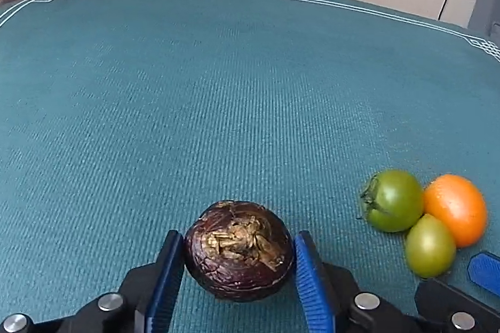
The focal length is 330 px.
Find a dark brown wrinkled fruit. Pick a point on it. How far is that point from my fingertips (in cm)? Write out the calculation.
Where the fingertips would meet: at (235, 244), depth ~ 13.1 cm
Dark brown wrinkled fruit: at (240, 257), depth ~ 10.8 cm
Ahead = object depth - fingertip depth = 10.8 - 13.1 = -2.3 cm
Right of the fingertips ~ 0.2 cm
Down from the fingertips ~ -0.1 cm
Distance = sqrt(ahead**2 + right**2 + down**2) = sqrt((-2.3)**2 + 0.2**2 + (-0.1)**2) = 2.3 cm
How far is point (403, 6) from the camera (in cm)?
130.2
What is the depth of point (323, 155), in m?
0.200
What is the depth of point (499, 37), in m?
1.130
